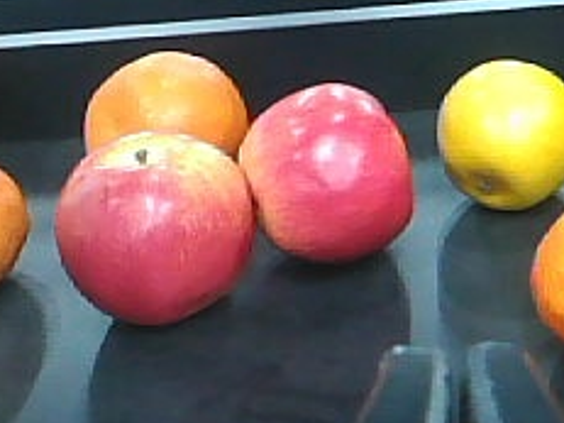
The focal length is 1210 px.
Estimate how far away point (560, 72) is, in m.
0.81
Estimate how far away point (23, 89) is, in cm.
79.1
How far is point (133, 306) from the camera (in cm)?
58.4
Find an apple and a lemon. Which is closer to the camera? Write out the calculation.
Apple: pixel (155, 216), depth ~ 57.7 cm
Lemon: pixel (509, 123), depth ~ 65.5 cm
Comparison: 57.7 < 65.5
Answer: apple
